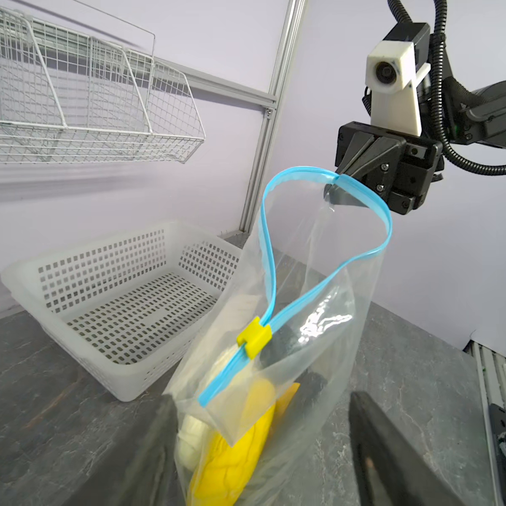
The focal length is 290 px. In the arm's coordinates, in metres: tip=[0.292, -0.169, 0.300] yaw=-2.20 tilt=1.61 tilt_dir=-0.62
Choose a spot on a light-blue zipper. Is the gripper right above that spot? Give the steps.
Light-blue zipper: at (385, 219)
Spot straight below the gripper: below the picture
Offset right in the picture: about 0.100 m
Offset up in the picture: about 0.150 m
Picture right, in the arm's axes = (cos(yaw), sin(yaw)) = (cos(-2.20), sin(-2.20)) = (-0.589, -0.808)
Picture up, in the arm's axes = (-sin(yaw), cos(yaw)) = (0.808, -0.589)
Move = offset right * picture right + offset up * picture up = 0.100 * (-0.589, -0.808) + 0.150 * (0.808, -0.589) = (0.062, -0.169) m
Target = tip + move = (0.292, -0.169) + (0.062, -0.169) = (0.354, -0.338) m
Length of the move = sqrt(0.062^2 + (-0.169)^2) = 0.180 m
Lined up (within 0.02 m)? 0.180 >= 0.02, so no
